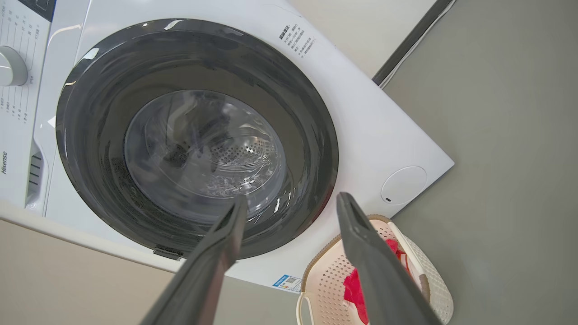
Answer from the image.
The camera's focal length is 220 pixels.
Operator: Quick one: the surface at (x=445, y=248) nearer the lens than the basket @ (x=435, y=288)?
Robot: No
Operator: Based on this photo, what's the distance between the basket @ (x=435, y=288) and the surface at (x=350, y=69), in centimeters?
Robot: About 39 centimeters
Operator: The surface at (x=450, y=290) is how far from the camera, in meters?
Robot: About 0.44 meters
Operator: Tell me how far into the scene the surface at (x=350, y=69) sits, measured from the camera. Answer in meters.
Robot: About 0.38 meters
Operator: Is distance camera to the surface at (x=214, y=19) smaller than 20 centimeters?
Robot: No
